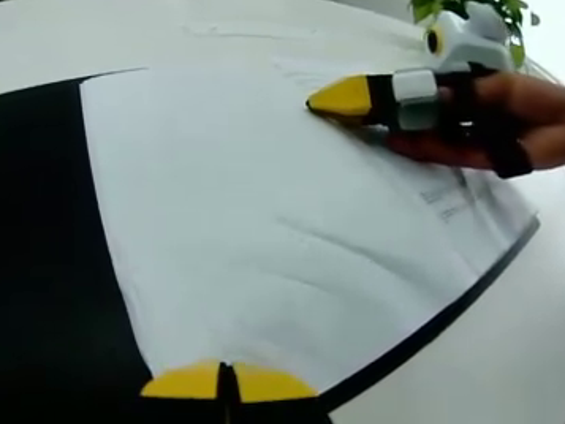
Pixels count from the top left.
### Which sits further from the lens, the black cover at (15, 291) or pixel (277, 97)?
Pixel (277, 97).

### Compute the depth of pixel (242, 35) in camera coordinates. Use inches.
Roughly 17.3 in.

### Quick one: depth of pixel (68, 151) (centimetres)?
Roughly 18.3 cm.

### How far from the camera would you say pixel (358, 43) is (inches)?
Roughly 23.1 in.

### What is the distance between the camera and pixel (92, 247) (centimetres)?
Roughly 14.1 cm.

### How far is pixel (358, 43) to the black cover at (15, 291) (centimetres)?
Roughly 66.0 cm.

